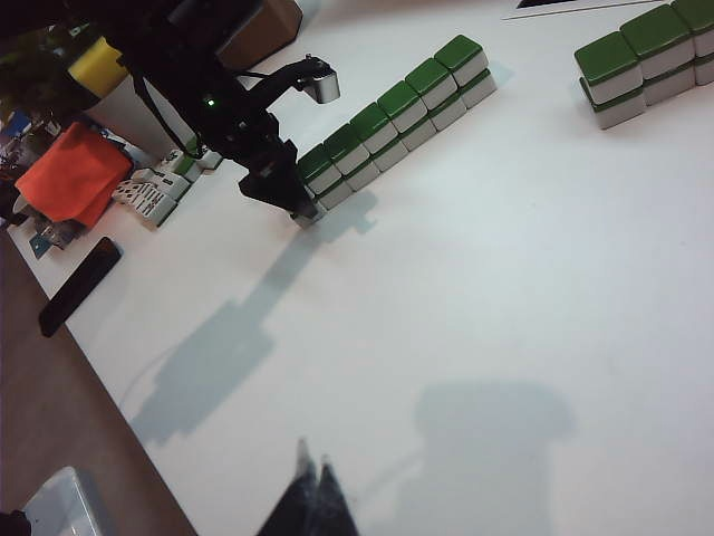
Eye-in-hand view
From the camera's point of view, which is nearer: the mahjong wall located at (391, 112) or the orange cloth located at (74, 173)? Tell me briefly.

Should be the mahjong wall.

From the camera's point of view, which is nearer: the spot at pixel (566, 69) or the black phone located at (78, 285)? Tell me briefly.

Should be the spot at pixel (566, 69).

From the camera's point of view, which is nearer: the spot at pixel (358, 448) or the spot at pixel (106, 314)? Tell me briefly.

Should be the spot at pixel (358, 448).

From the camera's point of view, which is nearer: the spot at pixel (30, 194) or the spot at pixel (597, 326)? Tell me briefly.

Should be the spot at pixel (597, 326).

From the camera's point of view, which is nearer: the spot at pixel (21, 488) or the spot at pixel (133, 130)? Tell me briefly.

Should be the spot at pixel (133, 130).

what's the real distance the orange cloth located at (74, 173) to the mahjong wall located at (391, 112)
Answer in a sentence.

The distance is about 633 millimetres.

